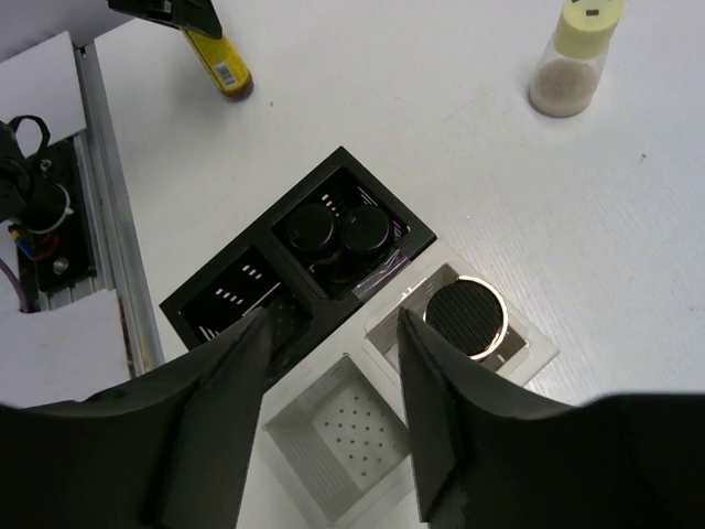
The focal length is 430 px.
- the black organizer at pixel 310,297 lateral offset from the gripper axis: left: 2.5 centimetres
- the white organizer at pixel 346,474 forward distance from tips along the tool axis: 1.3 centimetres
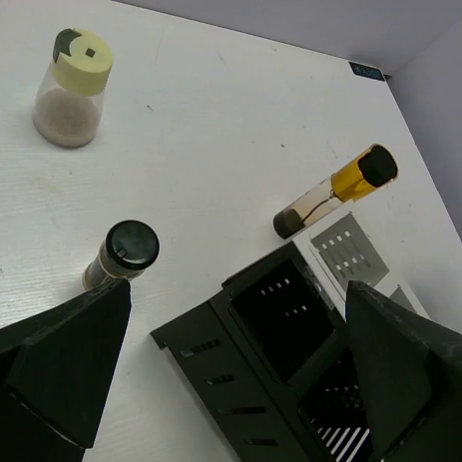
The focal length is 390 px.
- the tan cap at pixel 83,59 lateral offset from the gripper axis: left: 13.9 centimetres
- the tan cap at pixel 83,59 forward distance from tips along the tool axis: 24.9 centimetres
